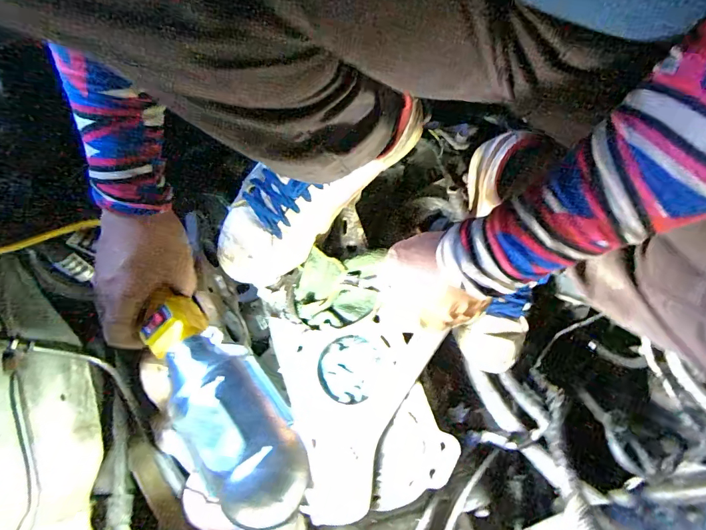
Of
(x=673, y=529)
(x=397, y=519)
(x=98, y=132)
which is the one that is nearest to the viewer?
(x=98, y=132)

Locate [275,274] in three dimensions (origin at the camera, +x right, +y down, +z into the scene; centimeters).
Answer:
(-8.6, 1.1, 47.4)

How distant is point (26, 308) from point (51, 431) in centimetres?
15.4

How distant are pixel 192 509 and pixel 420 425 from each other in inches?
9.78

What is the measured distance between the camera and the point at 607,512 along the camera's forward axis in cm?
38.6

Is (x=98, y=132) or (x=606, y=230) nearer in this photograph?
(x=606, y=230)

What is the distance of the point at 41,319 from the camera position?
1.796ft

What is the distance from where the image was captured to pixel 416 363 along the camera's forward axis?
1.461 ft

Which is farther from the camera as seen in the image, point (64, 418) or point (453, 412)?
point (64, 418)

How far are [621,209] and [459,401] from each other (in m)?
0.341

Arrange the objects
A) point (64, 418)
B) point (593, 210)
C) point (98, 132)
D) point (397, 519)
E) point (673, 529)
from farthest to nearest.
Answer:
1. point (64, 418)
2. point (397, 519)
3. point (673, 529)
4. point (98, 132)
5. point (593, 210)

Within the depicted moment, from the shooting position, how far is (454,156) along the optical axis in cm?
60.6

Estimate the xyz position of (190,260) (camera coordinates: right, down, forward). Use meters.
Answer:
(-0.151, -0.004, 0.396)

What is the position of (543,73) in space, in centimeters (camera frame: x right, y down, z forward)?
(12.5, -12.6, 27.6)

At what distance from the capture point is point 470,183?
0.534 meters

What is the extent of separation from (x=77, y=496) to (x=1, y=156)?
404 mm

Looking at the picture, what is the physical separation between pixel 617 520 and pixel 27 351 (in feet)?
2.105

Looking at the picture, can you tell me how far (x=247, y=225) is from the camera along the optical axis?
1.505 feet

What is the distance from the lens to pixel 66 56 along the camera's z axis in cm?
28.6

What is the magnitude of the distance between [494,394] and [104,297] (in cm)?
40.8

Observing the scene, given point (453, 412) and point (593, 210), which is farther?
point (453, 412)

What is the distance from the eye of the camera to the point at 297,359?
475 millimetres

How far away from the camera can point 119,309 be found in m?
0.357
